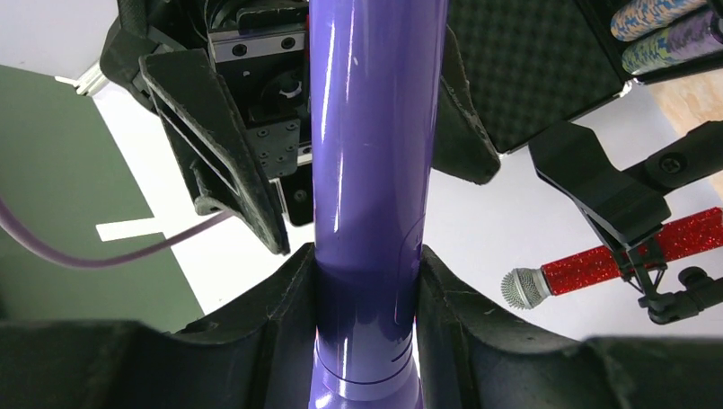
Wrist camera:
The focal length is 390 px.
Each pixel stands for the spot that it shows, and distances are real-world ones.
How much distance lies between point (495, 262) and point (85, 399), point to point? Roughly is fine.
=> Roughly 70 cm.
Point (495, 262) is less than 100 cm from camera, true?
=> Yes
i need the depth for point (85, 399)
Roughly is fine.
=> About 3 cm from the camera.
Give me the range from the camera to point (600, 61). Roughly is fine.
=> That's 52 cm.
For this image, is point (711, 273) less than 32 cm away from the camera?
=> No
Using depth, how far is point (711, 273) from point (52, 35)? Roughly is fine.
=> I'd say 128 cm.
